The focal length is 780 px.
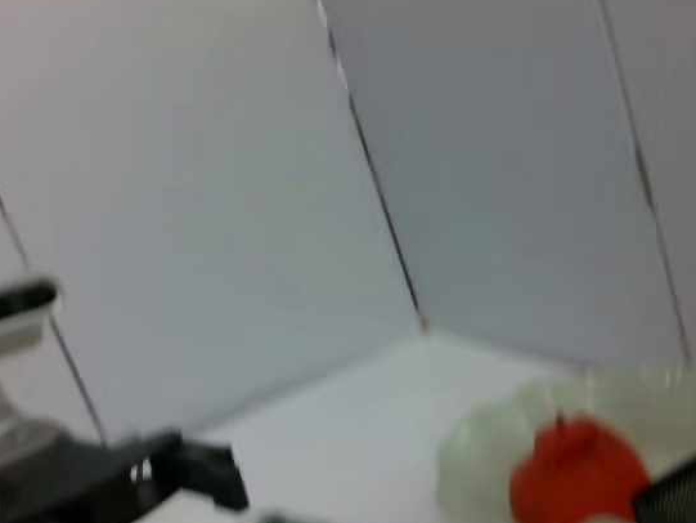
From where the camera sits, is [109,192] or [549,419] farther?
[109,192]

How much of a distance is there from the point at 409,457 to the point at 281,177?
379 mm

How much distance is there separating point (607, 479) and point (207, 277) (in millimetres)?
533

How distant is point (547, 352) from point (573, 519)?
0.329 metres

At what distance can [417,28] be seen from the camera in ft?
2.521

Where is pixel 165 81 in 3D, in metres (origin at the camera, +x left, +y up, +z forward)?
(0.200, 0.196, 0.857)

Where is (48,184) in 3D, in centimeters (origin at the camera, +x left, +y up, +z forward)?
(31.6, 8.1, 82.3)

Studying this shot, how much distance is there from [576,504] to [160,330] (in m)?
0.542

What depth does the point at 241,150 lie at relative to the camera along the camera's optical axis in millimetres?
894

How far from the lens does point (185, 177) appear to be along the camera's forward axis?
874 millimetres

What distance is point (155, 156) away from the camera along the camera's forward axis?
33.86 inches

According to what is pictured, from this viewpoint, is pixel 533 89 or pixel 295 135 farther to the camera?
pixel 295 135

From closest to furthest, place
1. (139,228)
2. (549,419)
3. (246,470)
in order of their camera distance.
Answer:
(549,419) < (246,470) < (139,228)

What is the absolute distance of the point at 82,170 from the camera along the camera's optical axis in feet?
2.737

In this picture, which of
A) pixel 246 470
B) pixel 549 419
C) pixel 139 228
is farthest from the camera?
pixel 139 228

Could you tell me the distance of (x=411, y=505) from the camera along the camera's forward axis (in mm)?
611

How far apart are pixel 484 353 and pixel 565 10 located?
0.400 metres

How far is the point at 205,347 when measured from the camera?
0.903 m

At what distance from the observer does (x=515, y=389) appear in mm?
758

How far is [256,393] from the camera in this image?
931mm

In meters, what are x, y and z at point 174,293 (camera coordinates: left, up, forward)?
(0.198, -0.036, 0.883)

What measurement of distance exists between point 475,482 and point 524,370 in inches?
10.49
